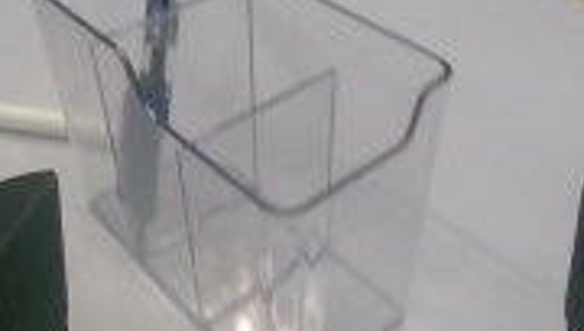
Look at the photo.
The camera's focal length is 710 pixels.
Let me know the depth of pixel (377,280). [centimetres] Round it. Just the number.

21

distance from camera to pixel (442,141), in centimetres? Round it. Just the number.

32

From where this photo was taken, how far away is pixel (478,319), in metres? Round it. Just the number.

0.25

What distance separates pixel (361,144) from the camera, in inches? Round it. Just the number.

9

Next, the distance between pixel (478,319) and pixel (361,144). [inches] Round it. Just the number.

3

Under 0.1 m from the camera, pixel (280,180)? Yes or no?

No

